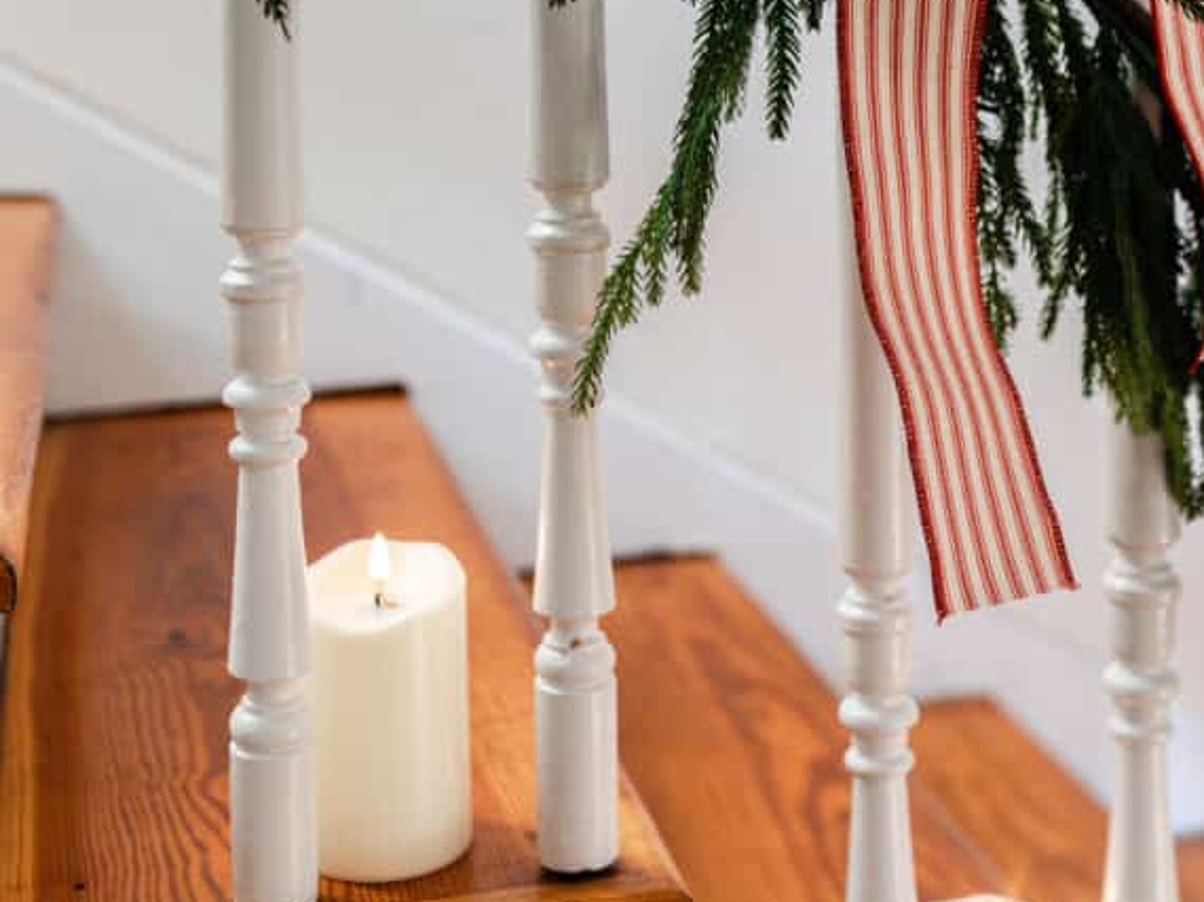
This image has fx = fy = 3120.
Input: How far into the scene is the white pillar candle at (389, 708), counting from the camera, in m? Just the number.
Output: 1.40
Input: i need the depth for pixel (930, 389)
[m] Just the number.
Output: 1.30
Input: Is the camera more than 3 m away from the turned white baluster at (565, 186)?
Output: Nope
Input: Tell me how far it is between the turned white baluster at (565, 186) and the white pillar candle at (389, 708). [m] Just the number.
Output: 0.25
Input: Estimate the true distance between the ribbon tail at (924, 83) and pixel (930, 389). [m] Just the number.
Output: 0.13
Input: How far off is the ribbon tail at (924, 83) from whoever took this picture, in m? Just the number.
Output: 1.28
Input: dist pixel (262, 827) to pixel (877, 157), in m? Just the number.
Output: 0.39
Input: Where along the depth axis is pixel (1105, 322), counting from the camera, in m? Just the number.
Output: 1.41
